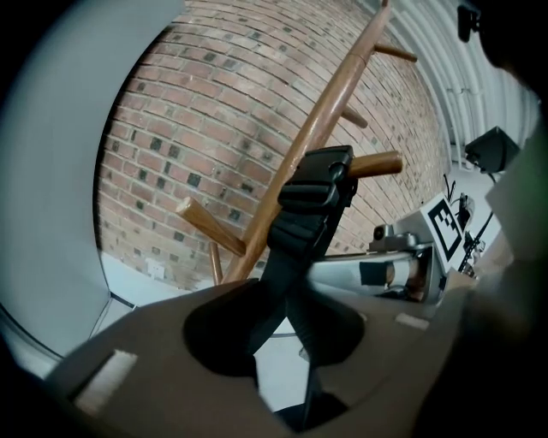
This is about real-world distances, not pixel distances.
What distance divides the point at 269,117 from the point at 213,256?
16.98 inches

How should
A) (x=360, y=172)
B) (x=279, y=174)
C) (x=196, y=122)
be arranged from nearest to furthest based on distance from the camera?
(x=360, y=172) → (x=279, y=174) → (x=196, y=122)

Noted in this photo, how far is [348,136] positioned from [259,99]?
0.367m

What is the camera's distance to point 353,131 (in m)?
0.421

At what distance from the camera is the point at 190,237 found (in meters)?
0.455

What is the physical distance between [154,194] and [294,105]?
0.581 meters

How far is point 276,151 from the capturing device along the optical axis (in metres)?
0.406

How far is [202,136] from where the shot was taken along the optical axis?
337 millimetres

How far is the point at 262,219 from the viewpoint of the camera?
0.461 feet

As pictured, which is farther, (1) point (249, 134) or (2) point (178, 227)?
(2) point (178, 227)

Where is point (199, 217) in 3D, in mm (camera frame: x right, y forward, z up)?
(-55, 90, 0)

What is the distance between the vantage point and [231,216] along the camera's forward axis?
1.508ft

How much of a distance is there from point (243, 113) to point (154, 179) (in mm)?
374

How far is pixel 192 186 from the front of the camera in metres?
0.389

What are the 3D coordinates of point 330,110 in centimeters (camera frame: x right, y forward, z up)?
(6.4, 11.0, 11.8)

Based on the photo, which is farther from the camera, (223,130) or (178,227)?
(178,227)

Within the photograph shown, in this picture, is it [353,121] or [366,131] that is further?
[366,131]

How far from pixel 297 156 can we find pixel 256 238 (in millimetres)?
99

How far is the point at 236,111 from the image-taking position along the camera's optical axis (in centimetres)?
32.9

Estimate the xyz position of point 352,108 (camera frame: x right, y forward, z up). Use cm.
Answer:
(32.5, 38.1, 45.1)

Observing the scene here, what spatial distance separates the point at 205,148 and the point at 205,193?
150 millimetres

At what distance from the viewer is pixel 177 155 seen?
1.112ft

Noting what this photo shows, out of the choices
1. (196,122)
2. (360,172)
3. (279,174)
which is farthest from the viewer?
(196,122)
